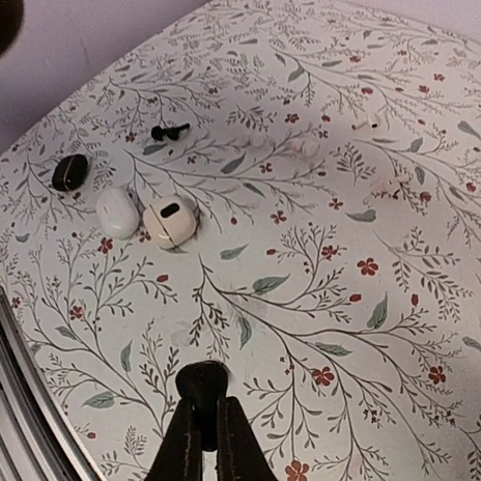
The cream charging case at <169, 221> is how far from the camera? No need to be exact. 0.32 metres
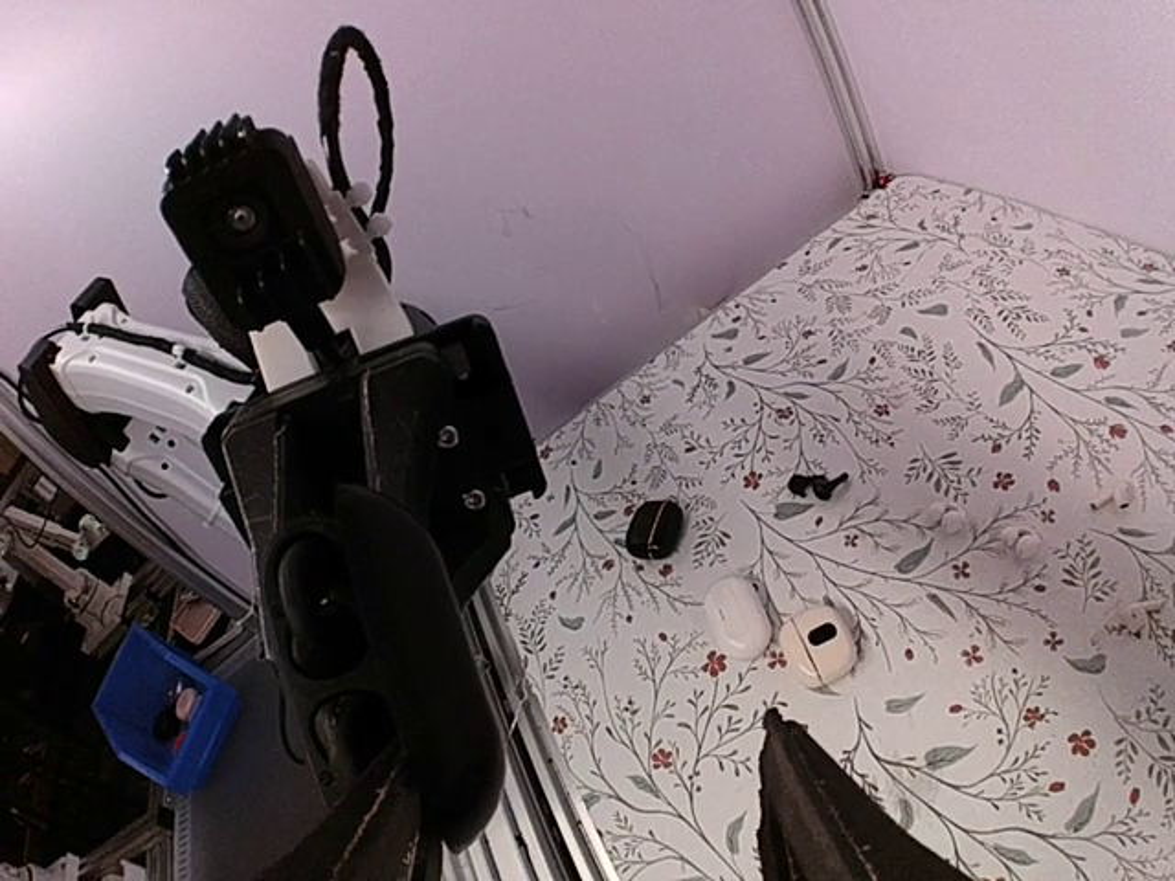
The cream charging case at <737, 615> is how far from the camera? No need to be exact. 0.41 metres
